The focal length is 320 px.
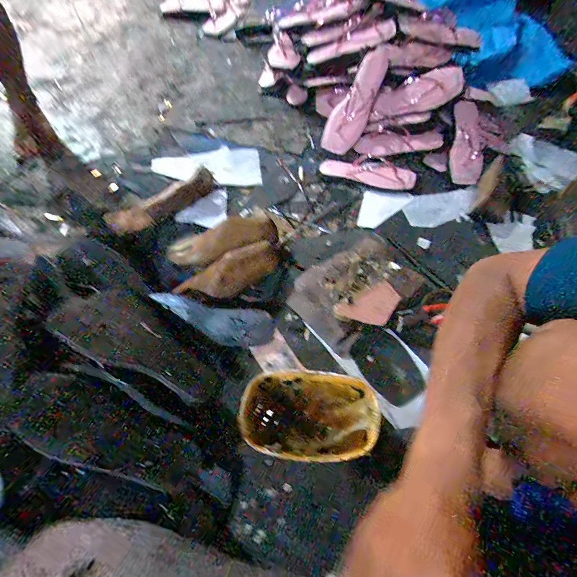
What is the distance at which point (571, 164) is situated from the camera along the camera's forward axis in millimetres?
800

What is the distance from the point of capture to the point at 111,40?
1130mm

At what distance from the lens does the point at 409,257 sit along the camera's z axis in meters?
0.72

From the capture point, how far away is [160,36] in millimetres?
1194

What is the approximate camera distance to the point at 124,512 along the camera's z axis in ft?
1.32

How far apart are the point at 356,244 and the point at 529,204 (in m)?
0.46

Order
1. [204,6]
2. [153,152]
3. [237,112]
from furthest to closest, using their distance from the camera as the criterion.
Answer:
[204,6], [237,112], [153,152]

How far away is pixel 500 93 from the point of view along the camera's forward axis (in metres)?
0.88

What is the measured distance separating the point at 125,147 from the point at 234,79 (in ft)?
1.46

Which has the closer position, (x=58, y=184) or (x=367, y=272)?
(x=367, y=272)

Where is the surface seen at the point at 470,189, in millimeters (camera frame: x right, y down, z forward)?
(467, -255, 824)

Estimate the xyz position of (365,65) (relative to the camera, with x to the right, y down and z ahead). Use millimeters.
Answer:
(202, -588, 844)

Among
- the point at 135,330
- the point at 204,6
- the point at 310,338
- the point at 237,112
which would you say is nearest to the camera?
the point at 135,330

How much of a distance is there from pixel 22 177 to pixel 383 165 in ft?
3.01

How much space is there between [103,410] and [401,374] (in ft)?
1.60

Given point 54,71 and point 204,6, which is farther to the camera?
point 204,6

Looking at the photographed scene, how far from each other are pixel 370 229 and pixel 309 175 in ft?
0.76

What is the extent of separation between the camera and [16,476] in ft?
1.28

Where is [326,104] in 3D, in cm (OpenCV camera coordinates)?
(11.0, -53.3, 93.1)

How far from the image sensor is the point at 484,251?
74.5 centimetres

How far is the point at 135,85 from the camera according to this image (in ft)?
3.38

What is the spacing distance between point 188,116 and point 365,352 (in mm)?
856

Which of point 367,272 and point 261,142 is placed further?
point 261,142
